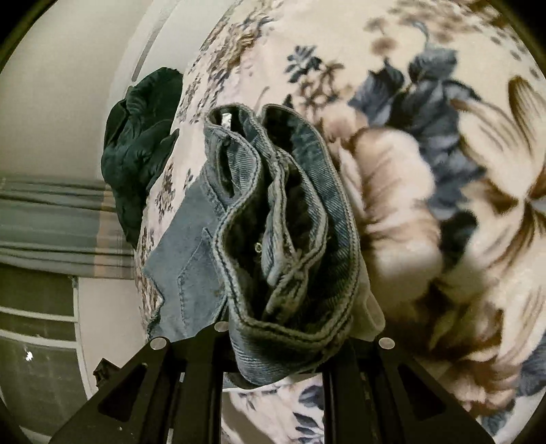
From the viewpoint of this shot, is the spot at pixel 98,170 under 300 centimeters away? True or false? true
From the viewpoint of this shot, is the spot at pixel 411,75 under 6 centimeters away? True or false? false
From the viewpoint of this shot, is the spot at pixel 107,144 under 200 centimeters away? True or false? true
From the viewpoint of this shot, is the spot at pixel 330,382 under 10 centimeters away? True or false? true
